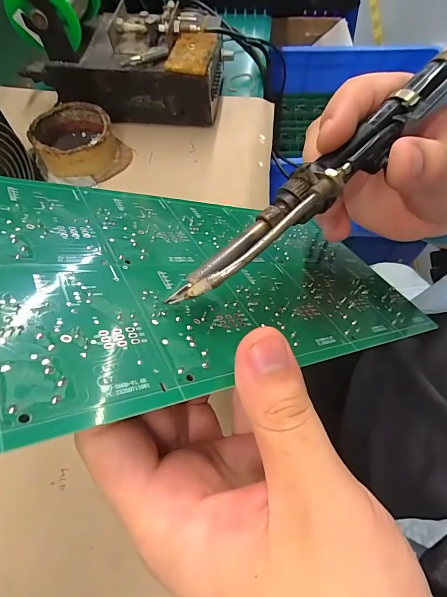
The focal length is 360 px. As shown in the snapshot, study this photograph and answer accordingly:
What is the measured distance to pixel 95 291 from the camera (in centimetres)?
13.8

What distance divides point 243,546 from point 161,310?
8.2cm

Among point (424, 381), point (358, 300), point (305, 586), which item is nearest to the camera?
point (305, 586)

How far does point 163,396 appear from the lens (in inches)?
4.60

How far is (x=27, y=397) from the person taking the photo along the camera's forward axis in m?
0.099

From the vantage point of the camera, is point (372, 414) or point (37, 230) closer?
point (37, 230)

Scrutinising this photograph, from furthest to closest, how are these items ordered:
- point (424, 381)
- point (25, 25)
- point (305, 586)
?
point (25, 25)
point (424, 381)
point (305, 586)

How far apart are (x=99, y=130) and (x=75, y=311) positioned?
0.369 metres

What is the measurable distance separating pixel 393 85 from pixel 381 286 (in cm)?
12.9

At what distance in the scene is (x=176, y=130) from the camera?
1.394ft

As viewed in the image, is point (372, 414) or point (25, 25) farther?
point (25, 25)

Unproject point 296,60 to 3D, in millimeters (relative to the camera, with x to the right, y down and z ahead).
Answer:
(185, -603, 879)

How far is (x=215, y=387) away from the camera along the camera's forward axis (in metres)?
0.128

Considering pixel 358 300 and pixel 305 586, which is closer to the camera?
pixel 305 586

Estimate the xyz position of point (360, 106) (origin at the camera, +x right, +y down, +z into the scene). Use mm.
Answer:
(64, -90, 164)

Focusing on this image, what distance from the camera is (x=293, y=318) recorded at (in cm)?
17.9

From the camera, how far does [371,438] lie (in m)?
0.308

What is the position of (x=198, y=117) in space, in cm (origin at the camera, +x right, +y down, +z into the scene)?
(-3.0, -21.2, 41.2)

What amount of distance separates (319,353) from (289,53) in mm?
956

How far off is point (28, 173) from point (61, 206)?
0.232 meters

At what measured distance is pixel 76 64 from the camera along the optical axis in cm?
37.8

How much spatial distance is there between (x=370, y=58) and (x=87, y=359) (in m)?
1.067

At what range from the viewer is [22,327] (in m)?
0.115
